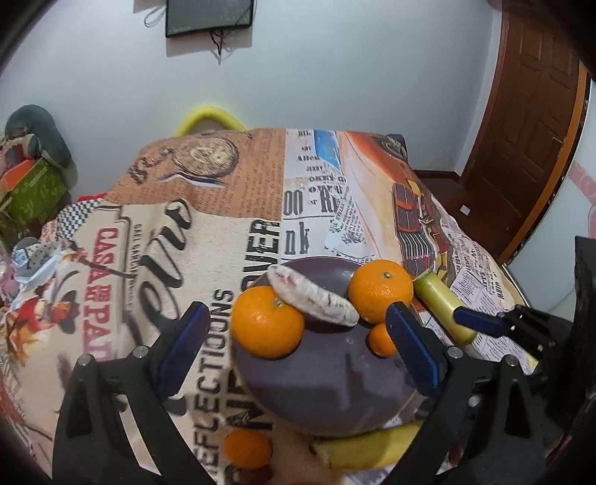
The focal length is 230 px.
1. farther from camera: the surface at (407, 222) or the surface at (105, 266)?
The surface at (407, 222)
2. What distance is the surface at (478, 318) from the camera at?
5.6 in
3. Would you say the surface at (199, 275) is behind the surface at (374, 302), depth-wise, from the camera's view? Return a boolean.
True
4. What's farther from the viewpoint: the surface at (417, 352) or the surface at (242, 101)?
The surface at (242, 101)
